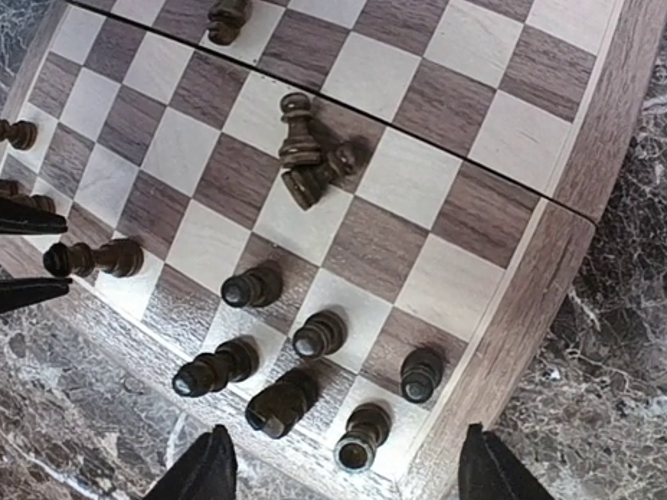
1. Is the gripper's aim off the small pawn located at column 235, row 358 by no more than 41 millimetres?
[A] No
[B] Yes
A
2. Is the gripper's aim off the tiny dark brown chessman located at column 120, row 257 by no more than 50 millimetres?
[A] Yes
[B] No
B
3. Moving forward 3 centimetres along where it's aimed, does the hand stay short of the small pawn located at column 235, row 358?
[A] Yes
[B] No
A
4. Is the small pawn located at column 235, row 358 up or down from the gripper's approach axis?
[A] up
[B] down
B
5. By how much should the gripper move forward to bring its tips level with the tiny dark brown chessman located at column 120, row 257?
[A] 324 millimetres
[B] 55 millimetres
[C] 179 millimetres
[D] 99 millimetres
D
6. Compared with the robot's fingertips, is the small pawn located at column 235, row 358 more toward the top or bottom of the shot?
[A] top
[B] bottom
A
